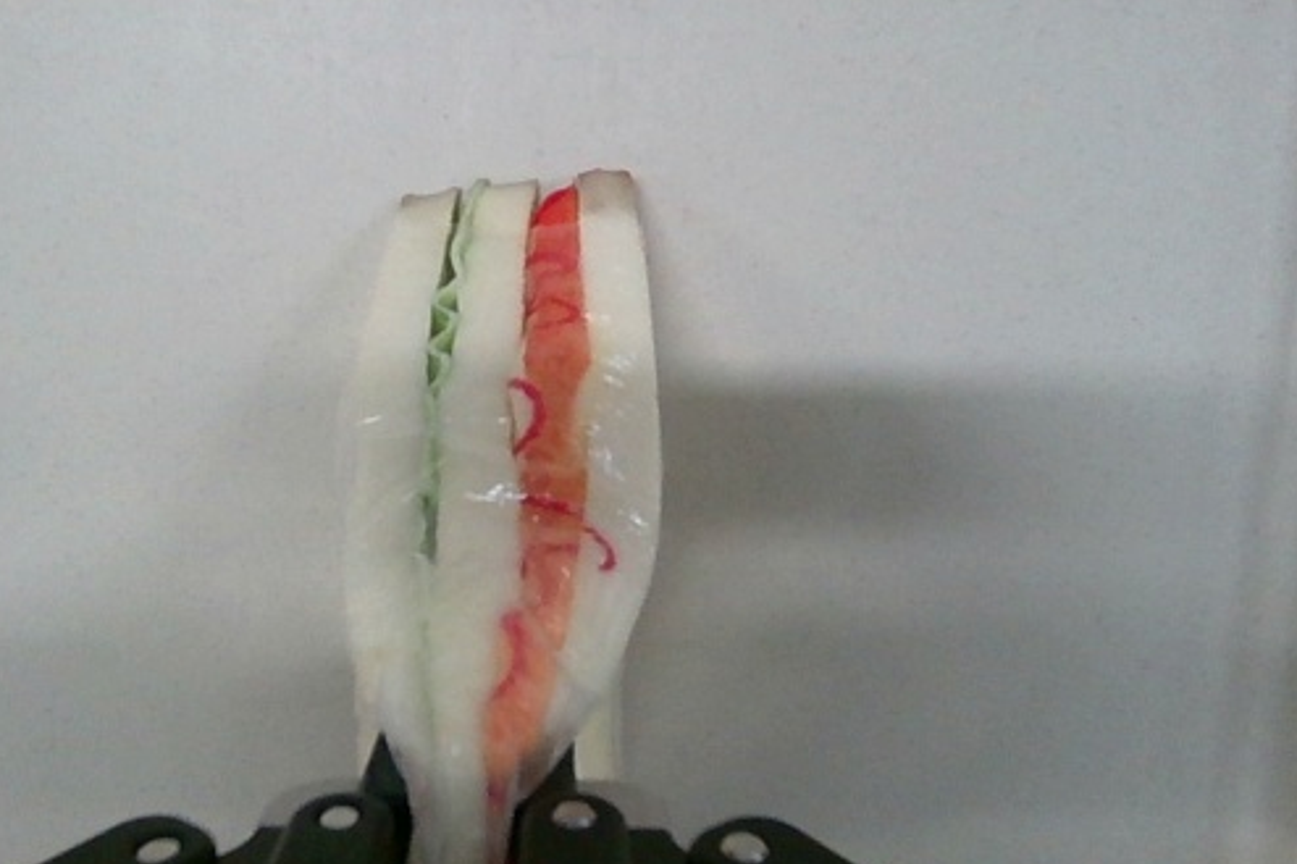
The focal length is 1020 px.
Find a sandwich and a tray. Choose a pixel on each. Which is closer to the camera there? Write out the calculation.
Sandwich: at (505, 526), depth ≈ 14.5 cm
Tray: at (1030, 295), depth ≈ 21.2 cm
Compare the depths: 14.5 < 21.2
Answer: sandwich
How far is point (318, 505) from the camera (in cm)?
22.0
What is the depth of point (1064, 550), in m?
0.22
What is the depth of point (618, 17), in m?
0.20
